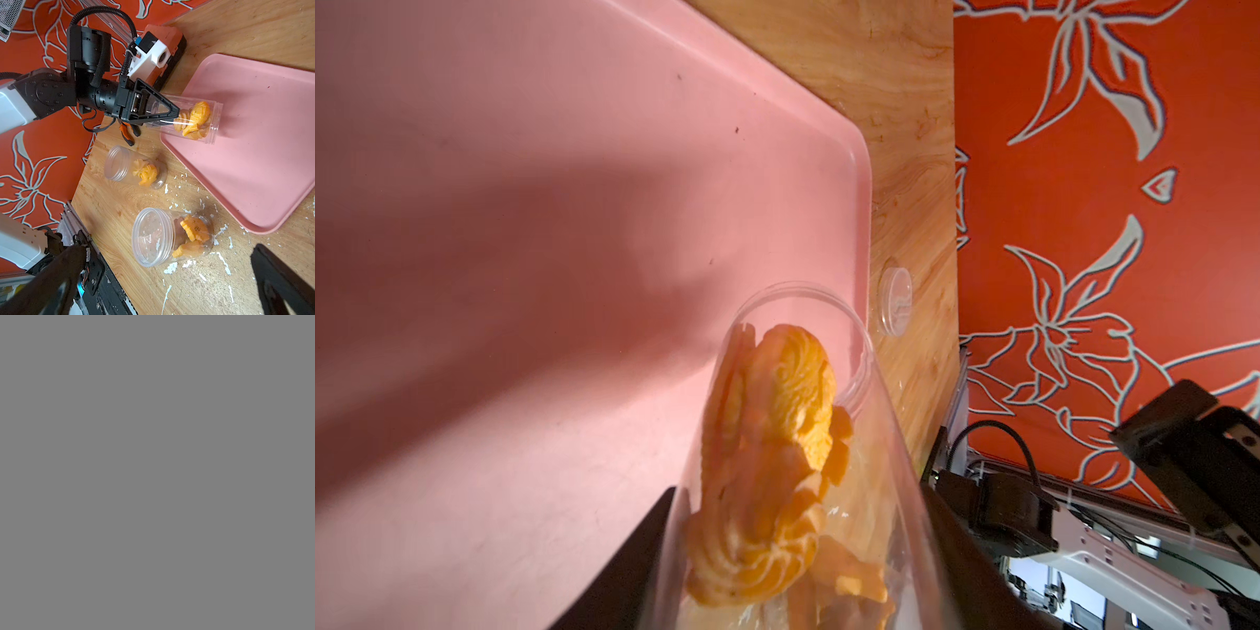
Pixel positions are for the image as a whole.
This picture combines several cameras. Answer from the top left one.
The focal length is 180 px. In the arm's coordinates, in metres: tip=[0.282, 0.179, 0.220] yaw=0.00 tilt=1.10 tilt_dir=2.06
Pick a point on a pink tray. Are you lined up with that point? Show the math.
Pink tray: at (275, 136)
Spot straight below the gripper: (273, 249)
Offset right in the image ≈ 0.036 m
Offset up in the image ≈ 0.144 m
Image right, in the arm's axes = (cos(yaw), sin(yaw)) = (cos(0.00), sin(0.00)) = (1.000, 0.000)
Image up, in the arm's axes = (-sin(yaw), cos(yaw)) = (0.000, 1.000)
Move = offset right × image right + offset up × image up = 0.036 × (1.000, 0.000) + 0.144 × (0.000, 1.000) = (0.036, 0.144) m
Goal = tip + move = (0.282, 0.179) + (0.036, 0.144) = (0.318, 0.323) m
Length of the move = √(0.036² + 0.144²) = 0.148 m
Lined up (within 0.02 m)? 0.148 ≥ 0.02, so no
